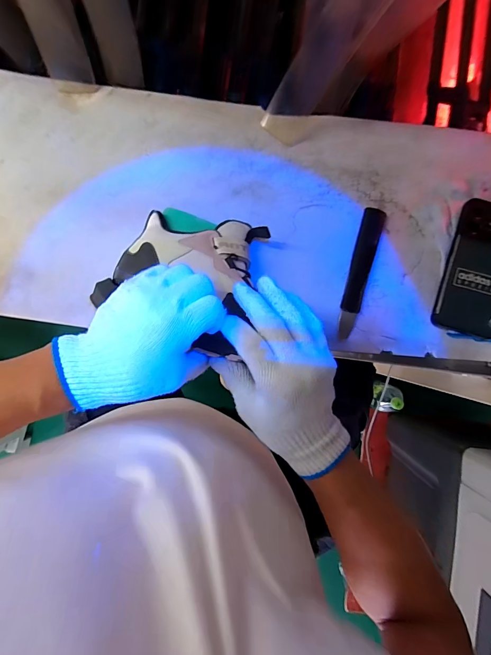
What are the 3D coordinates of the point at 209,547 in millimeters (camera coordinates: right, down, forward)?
(-23, 137, 210)

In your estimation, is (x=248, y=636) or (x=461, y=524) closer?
(x=248, y=636)

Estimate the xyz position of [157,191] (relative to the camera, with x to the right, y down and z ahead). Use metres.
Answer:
(-0.110, -0.170, 0.421)

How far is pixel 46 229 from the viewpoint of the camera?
16.18 inches

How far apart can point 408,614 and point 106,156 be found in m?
0.599

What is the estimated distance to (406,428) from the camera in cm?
100.0

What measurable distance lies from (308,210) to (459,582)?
2.485 ft

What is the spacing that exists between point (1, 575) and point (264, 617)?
5.61 inches

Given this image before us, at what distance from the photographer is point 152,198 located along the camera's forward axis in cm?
42.1

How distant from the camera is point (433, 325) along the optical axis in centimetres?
42.9

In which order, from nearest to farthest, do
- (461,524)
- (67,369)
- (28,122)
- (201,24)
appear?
(67,369) < (28,122) < (201,24) < (461,524)

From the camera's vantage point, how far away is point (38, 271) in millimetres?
410

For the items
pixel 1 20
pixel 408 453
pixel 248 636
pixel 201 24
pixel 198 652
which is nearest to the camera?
pixel 198 652

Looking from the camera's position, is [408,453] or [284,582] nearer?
[284,582]

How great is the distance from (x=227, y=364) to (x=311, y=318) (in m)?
0.094

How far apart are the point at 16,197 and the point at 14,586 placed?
0.414 meters

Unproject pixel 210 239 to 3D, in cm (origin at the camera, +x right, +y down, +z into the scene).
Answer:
(-3.8, -9.6, 36.8)

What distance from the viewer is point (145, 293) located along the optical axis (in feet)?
0.919

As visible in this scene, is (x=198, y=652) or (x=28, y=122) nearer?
(x=198, y=652)

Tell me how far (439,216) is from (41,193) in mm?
499

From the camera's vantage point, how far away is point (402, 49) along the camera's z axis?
0.486 meters

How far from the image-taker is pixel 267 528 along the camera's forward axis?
26.8 centimetres

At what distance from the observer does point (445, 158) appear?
17.10 inches
